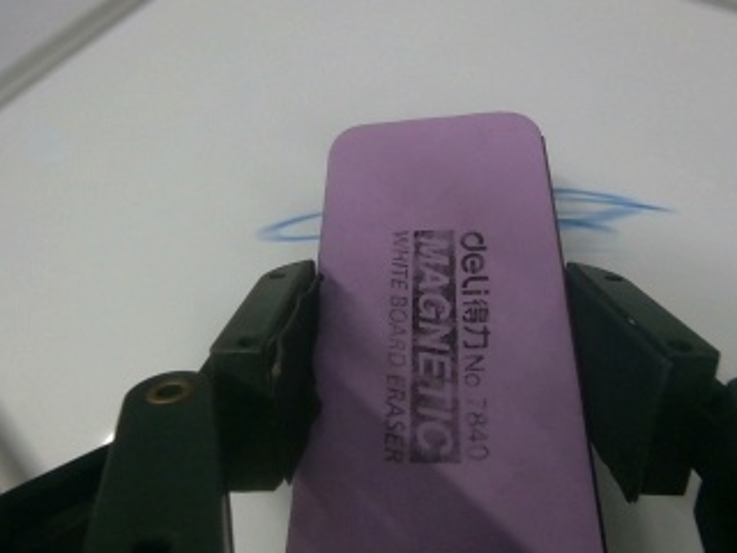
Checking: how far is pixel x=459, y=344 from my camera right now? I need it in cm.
about 8.2 cm
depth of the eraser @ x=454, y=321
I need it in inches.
about 3.3 in
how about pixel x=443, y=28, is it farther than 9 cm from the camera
yes
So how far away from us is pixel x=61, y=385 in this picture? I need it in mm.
about 138 mm
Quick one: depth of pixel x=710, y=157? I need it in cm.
about 13.3 cm
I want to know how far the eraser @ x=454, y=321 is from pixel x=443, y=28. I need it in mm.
about 133 mm
